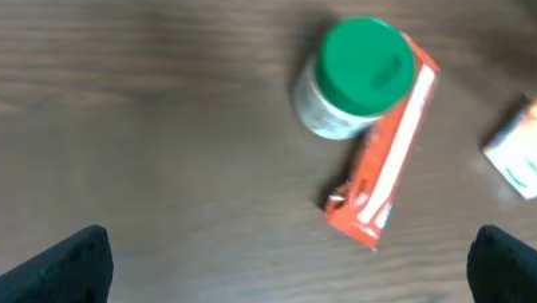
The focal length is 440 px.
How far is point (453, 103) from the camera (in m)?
0.389
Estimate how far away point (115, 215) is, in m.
0.294
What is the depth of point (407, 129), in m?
0.340
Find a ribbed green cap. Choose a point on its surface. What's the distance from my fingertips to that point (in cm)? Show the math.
Where the fingertips would meet: pixel (283, 249), depth ~ 9.5 cm
Ribbed green cap: pixel (366, 59), depth ~ 28.6 cm
Forward = object depth - fingertip depth = 28.6 - 9.5 = 19.1 cm
Right of the fingertips ~ 5.2 cm
Down from the fingertips ~ -5.7 cm
Straight-line distance = sqrt(forward**2 + right**2 + down**2) = sqrt(19.1**2 + 5.2**2 + (-5.7)**2) = 20.6 cm
